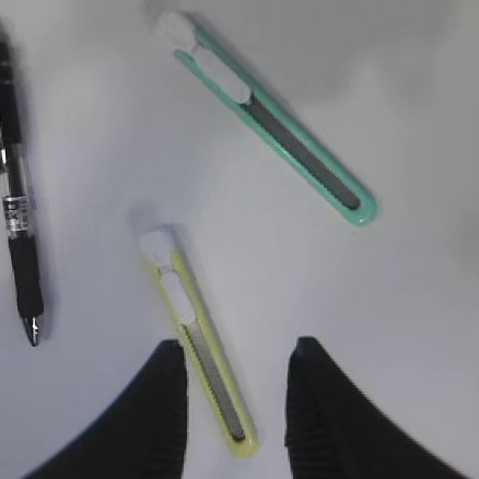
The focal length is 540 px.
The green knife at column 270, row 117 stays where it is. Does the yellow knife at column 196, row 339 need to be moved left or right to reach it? right
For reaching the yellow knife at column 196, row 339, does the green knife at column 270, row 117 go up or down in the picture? down
